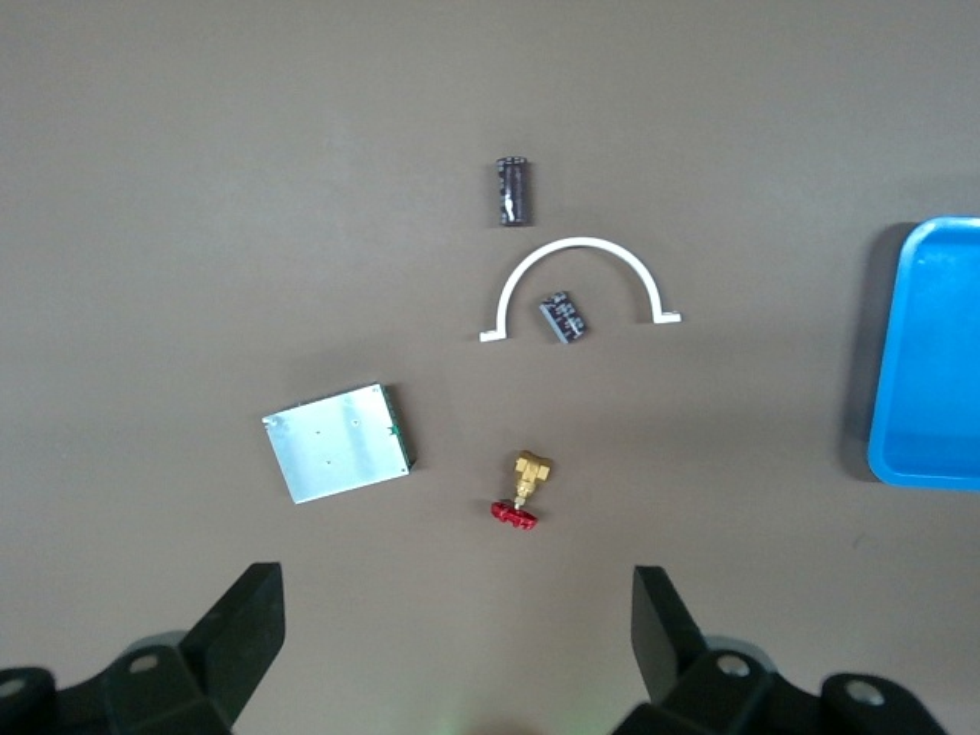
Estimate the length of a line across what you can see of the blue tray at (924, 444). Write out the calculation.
Physical size ~ 25.8 cm
Opposite edges: (924, 224), (924, 487)
Size in the image = 487 - 224 = 263 px
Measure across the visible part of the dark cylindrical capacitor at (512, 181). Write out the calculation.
Physical size ~ 6.4 cm
Opposite edges: (512, 156), (514, 225)
Size in the image = sqrt((514 - 512)**2 + (225 - 156)**2) = 69 px
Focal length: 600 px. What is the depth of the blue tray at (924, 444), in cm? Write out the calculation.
Depth = focal length * physical size / size in the image = 600 * 25.8 / 263 = 58.9 cm
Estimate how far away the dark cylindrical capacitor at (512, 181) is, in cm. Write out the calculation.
Depth = focal length * physical size / size in the image = 600 * 6.4 / 69 = 55.7 cm
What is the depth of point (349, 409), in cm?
59.9
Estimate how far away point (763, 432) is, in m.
0.619
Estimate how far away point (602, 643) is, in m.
0.671
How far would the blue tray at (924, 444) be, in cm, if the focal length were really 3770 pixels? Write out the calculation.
Depth = focal length * physical size / size in the image = 3770 * 25.8 / 263 = 369.8 cm
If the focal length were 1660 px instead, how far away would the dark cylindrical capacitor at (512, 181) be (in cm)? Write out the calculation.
Depth = focal length * physical size / size in the image = 1660 * 6.4 / 69 = 154.0 cm
